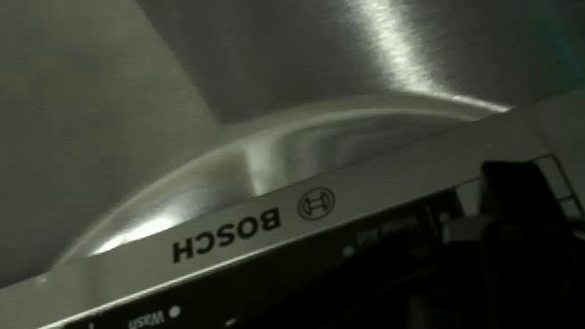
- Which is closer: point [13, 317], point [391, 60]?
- Point [13, 317].
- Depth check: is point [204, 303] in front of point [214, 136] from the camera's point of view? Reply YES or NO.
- YES.
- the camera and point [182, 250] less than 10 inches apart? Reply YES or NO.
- YES.
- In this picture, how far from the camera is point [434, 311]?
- Around 4.7 inches.
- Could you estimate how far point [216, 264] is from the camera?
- Around 7.7 inches.
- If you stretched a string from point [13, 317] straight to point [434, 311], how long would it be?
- Around 5.6 inches.
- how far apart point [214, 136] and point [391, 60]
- Around 2.9 inches.
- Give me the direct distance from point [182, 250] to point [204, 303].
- Around 0.8 inches.
